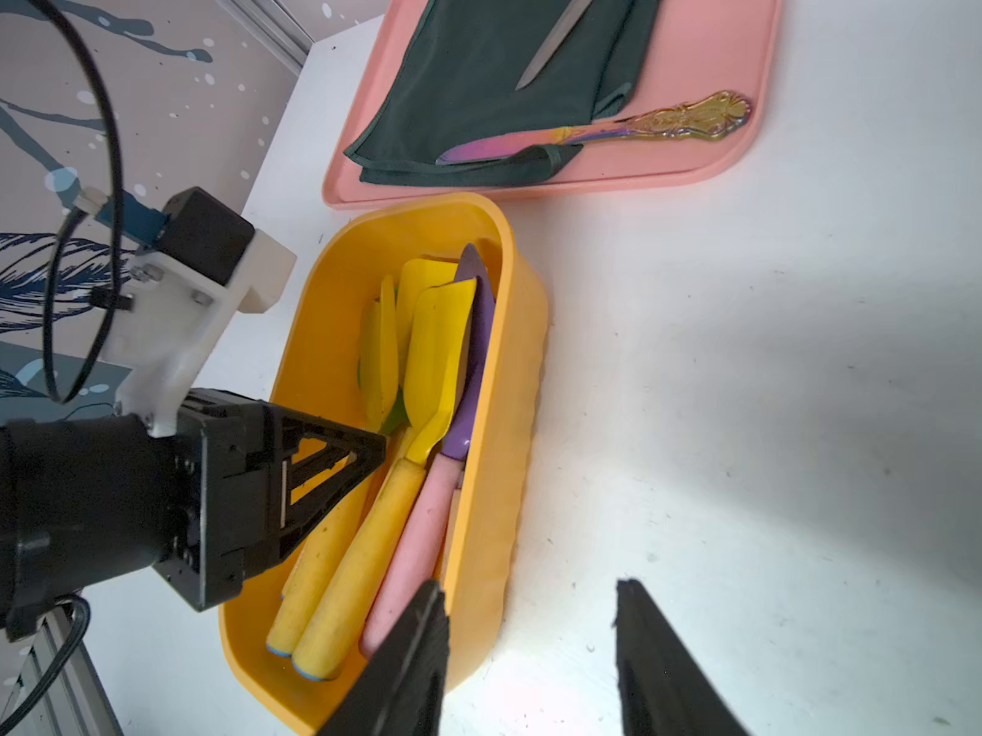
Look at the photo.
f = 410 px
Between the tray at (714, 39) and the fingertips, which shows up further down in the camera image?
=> the fingertips
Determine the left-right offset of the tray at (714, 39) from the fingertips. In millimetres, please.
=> 109mm to the right
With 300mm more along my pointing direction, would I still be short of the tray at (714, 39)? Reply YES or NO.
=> NO
